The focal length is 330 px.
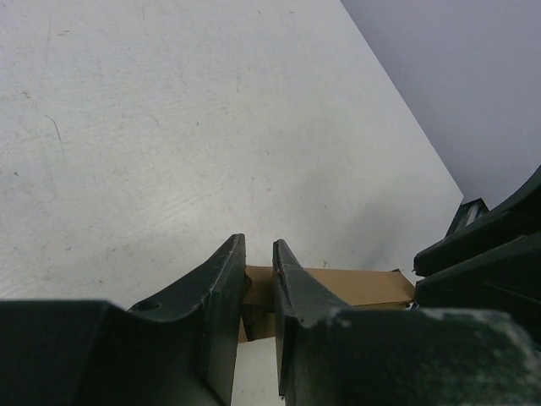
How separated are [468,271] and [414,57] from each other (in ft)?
1.888

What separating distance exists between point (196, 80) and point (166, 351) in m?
0.278

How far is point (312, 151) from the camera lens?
356 millimetres

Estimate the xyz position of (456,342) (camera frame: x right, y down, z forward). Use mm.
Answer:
(18, 13, 31)

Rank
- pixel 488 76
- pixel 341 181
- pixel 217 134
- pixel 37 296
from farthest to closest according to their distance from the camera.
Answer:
pixel 488 76 → pixel 341 181 → pixel 217 134 → pixel 37 296

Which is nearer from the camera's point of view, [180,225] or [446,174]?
[180,225]

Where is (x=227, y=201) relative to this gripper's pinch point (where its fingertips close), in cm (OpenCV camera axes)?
(-2.7, -2.1, 11.0)

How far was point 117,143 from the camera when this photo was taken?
0.724 feet

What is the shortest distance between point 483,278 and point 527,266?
2.0 cm

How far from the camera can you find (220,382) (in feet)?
0.280

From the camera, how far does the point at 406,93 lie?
655mm

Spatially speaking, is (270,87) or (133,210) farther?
(270,87)

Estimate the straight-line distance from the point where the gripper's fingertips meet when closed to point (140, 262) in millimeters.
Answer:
91

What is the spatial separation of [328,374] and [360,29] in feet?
2.466

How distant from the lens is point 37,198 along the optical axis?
0.180 m

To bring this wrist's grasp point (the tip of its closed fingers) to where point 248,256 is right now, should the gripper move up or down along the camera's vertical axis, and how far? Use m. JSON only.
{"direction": "down", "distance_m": 0.020}

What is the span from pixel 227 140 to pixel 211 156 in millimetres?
27

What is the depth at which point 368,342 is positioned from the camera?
0.031 metres

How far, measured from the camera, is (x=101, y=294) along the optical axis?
0.181 m

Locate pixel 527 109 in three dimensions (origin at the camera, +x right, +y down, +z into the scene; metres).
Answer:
(0.435, -0.164, 0.552)

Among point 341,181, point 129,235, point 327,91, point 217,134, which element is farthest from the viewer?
point 327,91

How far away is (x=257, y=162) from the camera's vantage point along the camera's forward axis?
0.297 metres

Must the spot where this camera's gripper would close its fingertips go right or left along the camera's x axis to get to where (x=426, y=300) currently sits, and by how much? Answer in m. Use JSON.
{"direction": "right", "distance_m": 0.097}

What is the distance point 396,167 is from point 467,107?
0.860 ft

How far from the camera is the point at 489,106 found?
584 mm

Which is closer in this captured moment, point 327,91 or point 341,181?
point 341,181

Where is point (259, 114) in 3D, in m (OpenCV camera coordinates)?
(-0.009, -0.090, 0.325)
